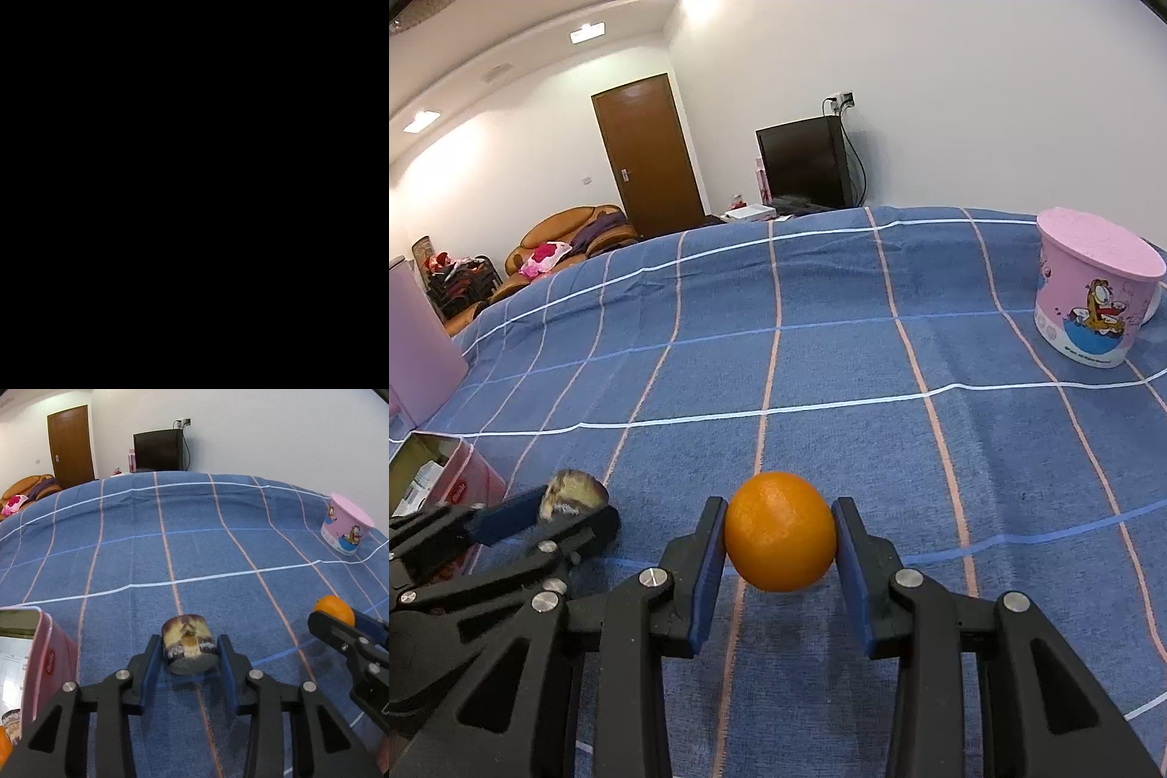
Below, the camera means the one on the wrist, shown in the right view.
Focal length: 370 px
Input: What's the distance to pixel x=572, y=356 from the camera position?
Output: Approx. 317 mm
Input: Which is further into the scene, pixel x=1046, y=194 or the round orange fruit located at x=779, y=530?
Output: Pixel x=1046, y=194
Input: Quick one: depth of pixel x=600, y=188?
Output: Approx. 3293 mm
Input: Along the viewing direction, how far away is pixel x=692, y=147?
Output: Approx. 3485 mm
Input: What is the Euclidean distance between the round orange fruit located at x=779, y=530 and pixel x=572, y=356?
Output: Approx. 307 mm
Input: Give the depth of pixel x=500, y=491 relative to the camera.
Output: Approx. 189 mm
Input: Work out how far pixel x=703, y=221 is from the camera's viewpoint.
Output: Approx. 4067 mm
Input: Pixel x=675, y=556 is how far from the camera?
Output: Approx. 83 mm
